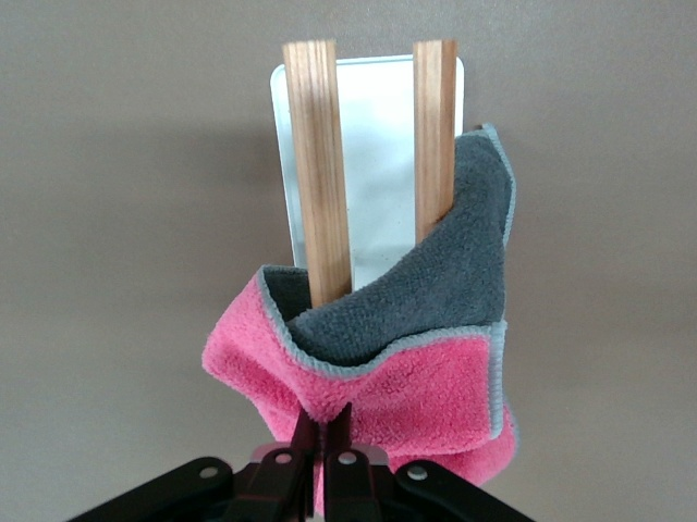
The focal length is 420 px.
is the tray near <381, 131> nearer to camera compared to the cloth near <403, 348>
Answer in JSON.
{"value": false}
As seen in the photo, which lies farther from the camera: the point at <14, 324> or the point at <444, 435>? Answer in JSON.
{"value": "point at <14, 324>"}
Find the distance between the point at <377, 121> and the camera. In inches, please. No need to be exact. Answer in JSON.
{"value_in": 9}
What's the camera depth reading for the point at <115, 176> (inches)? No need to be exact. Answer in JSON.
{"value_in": 10}
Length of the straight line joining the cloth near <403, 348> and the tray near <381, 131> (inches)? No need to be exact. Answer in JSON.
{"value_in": 6}
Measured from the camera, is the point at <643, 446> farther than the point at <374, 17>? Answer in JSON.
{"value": true}
